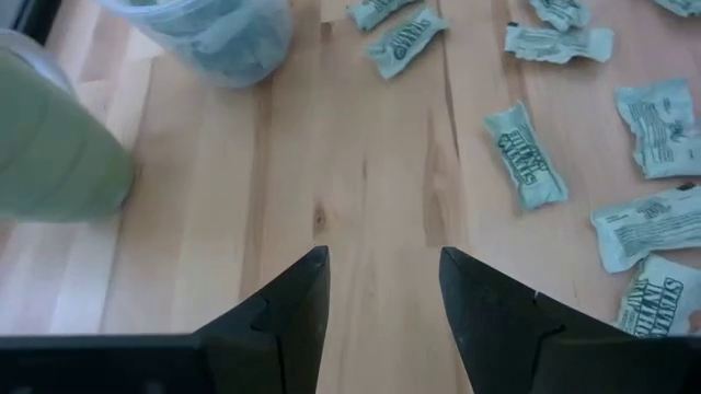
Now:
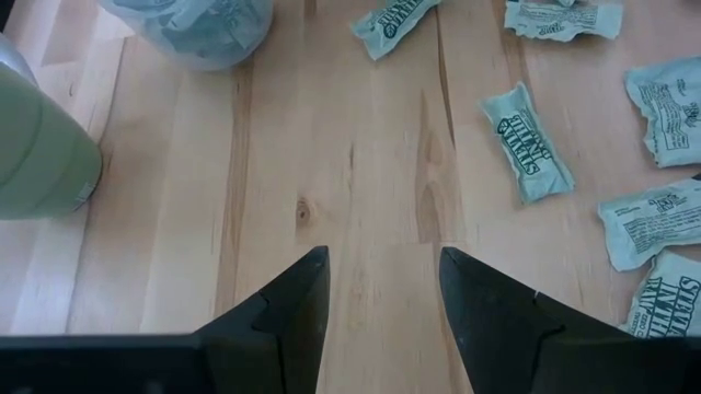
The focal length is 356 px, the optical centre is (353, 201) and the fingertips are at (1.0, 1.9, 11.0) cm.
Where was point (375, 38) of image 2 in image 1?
[386, 60]
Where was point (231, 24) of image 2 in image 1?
[255, 46]
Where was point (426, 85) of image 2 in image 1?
[433, 103]
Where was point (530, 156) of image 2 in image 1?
[528, 168]
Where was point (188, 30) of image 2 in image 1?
[217, 52]
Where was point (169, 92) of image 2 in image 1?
[195, 107]
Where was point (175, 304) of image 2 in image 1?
[202, 305]
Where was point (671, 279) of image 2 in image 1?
[657, 280]
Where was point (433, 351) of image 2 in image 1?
[439, 350]
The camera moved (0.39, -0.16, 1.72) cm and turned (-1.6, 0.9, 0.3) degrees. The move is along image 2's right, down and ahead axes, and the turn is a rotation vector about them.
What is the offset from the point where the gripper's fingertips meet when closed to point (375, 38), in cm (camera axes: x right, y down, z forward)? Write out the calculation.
In image 1: (386, 60)
Lens distortion: small
With the camera's turn undone = (386, 60) rotated by (1.6, -0.9, -0.3) degrees = (380, 48)
Shift in y = 48 - 38 = 10 px
Pixels from centre = 48 - 201 = -153 px
Depth = (focal length * move down - pixels from centre * move ahead) / shift = (356 * (-0.16) - (-153) * 1.72) / 10 = (-56.96 - (-263.16)) / 10 = 206.2 / 10 = 20.6 cm
Right of the camera = (x - centre x) * depth / focal length = (375 - 353) * 20.6 / 356 = 1.3 cm
Down from the camera = (y - centre y) * depth / focal length = (38 - 201) * 20.6 / 356 = -9.4 cm
From the fingertips = (right, down, depth) - fingertips = (1.3, -9.4, 20.6) - (1.0, 1.9, 11.0) = (0.3, -11.3, 9.6) cm
Between the fingers? no
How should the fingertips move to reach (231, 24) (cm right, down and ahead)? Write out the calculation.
In image 1: (255, 46)
Lens distortion: small
With the camera's turn undone = (255, 46) rotated by (1.6, -0.9, -0.3) degrees = (247, 34)
Shift in x = 247 - 231 = 16 px
Pixels from centre = 247 - 353 = -106 px
Depth = (focal length * move right - pixels from centre * move ahead) / shift = (356 * 0.39 - (-106) * 1.72) / 16 = (138.84 - (-182.32)) / 16 = 321.16 / 16 = 20.1 cm
Right of the camera ≈ -7.0 cm
Down from the camera ≈ -10.1 cm
From the fingertips = (right, down, depth) - fingertips = (-7.0, -10.1, 20.1) - (1.0, 1.9, 11.0) = (-8.0, -12.0, 9.1) cm
Between the fingers? no
